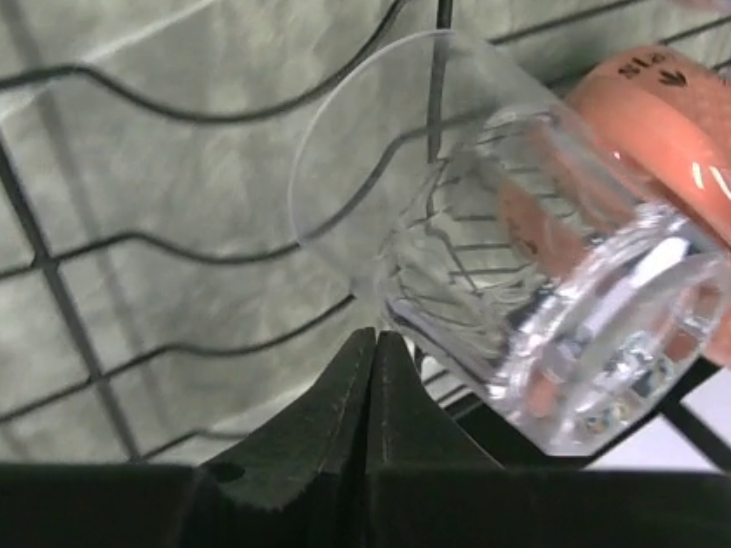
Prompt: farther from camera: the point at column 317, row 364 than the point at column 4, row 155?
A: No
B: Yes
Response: B

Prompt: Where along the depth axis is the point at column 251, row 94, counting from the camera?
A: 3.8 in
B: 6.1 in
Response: B

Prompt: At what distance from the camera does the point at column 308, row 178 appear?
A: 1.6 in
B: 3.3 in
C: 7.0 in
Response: C

